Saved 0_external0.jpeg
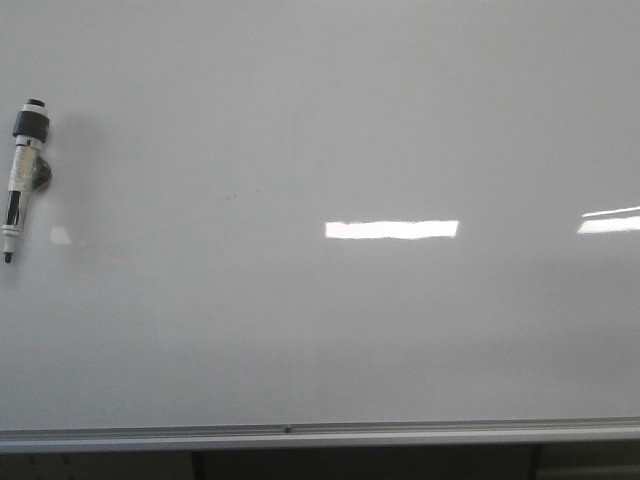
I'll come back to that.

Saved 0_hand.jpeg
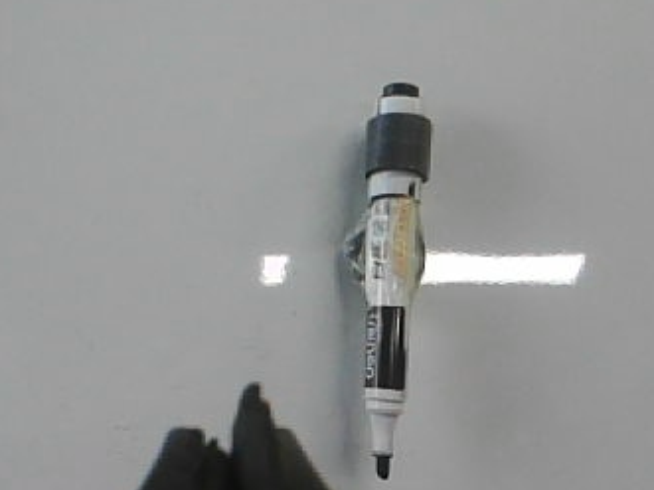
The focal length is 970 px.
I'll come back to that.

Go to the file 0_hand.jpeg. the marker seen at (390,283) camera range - 33 centimeters.
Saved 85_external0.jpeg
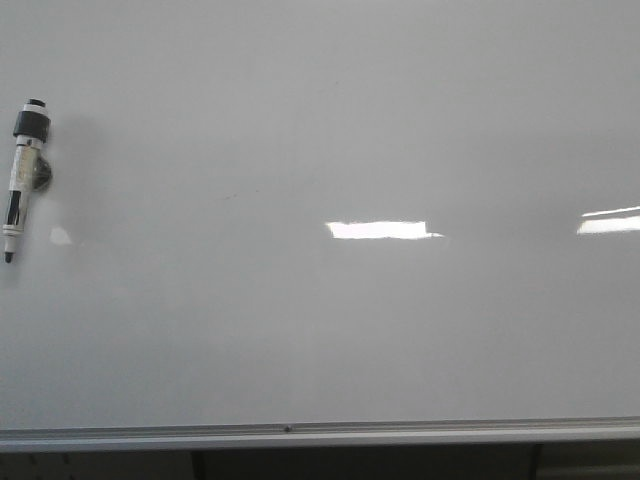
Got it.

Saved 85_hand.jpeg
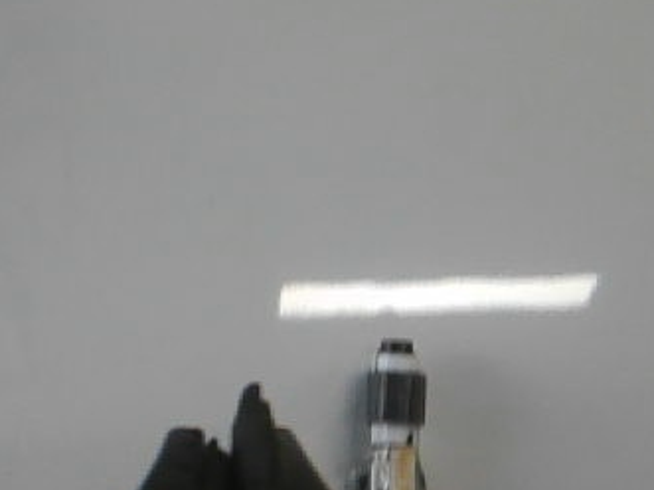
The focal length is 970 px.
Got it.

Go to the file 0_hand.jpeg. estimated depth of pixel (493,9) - 38 centimeters.
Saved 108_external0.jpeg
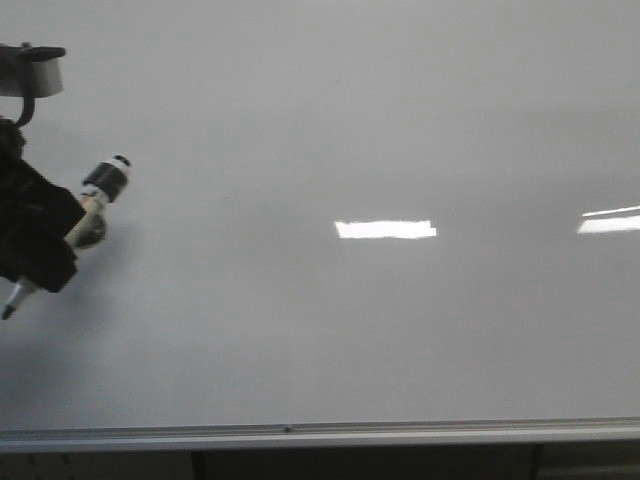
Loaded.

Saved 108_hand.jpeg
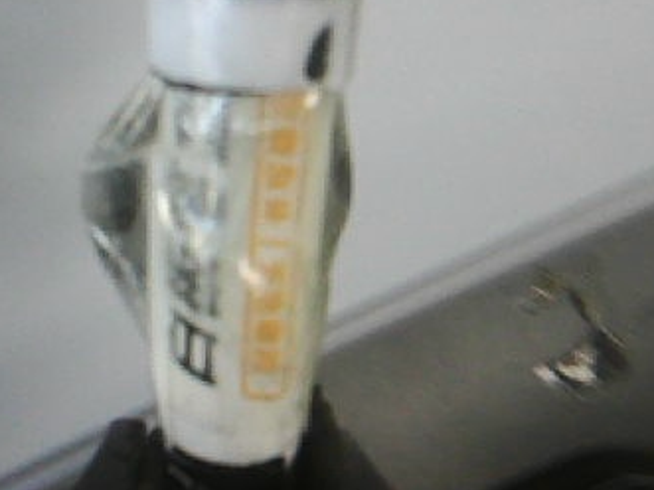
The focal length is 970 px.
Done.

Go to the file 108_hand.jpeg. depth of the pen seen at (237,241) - 9 centimeters.
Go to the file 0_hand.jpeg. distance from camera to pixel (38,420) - 34 centimeters.
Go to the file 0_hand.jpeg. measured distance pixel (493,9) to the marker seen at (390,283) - 12 centimeters.
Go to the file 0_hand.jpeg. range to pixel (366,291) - 34 centimeters.
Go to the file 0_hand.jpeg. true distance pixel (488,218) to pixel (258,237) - 9 centimeters.
